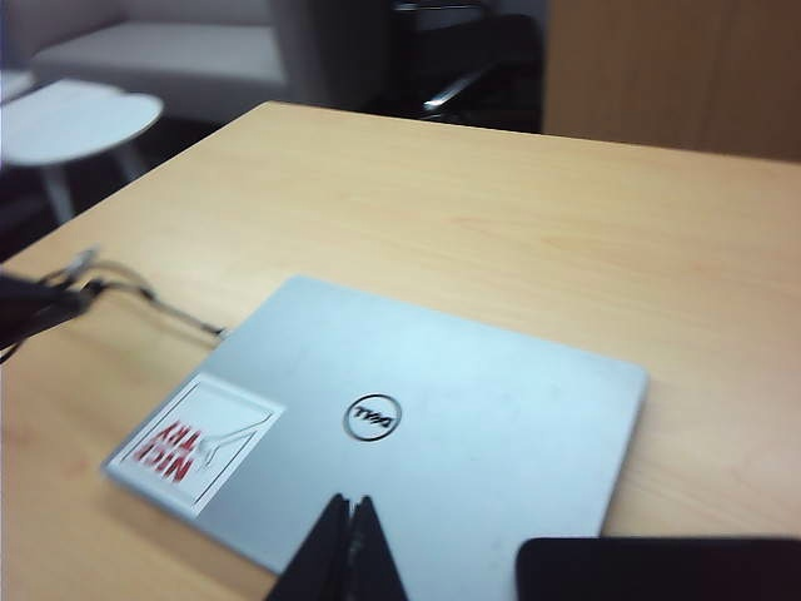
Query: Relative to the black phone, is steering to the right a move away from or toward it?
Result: toward
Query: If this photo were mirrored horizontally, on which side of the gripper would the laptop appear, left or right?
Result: left
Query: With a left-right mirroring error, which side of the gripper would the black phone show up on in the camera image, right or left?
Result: left
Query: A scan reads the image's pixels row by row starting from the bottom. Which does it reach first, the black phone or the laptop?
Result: the black phone
